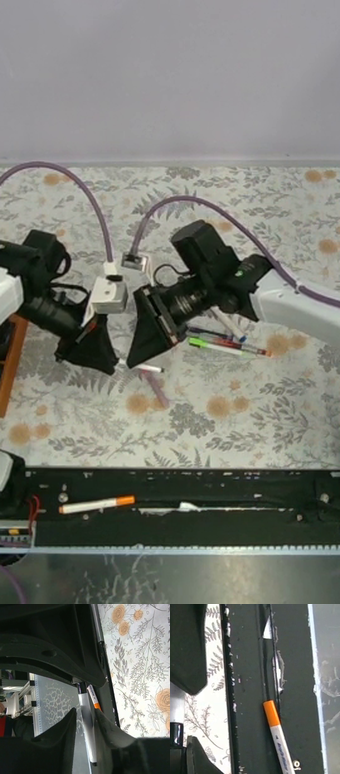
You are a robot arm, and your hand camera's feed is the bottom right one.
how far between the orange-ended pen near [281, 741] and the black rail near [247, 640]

About 5.0 inches apart.

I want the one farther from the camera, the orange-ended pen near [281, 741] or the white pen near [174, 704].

Looks like the orange-ended pen.

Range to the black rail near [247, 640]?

14.3 inches or so.

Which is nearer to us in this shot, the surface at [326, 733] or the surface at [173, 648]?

The surface at [173, 648].

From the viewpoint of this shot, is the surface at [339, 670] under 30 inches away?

yes

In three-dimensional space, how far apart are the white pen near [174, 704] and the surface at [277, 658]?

About 10.5 inches.

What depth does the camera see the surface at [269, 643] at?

The depth is 14.8 inches.

